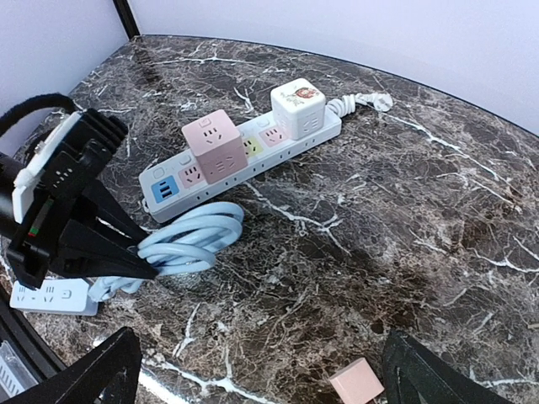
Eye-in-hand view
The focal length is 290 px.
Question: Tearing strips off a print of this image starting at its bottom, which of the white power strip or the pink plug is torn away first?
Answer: the pink plug

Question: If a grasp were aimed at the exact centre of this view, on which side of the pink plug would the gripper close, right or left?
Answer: left

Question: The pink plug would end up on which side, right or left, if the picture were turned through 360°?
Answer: right

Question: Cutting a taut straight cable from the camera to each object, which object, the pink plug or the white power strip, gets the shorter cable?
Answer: the pink plug

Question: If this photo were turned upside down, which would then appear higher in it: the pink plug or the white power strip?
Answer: the pink plug

